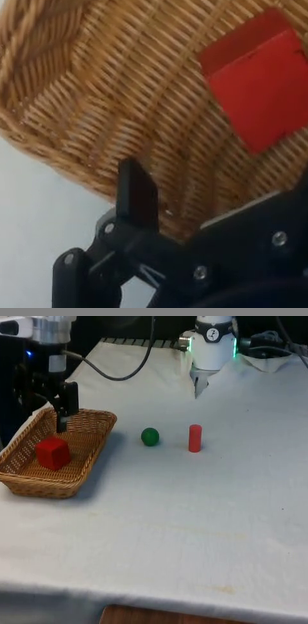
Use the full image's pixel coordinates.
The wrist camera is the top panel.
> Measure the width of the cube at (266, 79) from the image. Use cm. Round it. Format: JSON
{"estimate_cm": 5}
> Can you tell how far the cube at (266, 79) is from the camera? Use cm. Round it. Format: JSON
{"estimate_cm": 30}
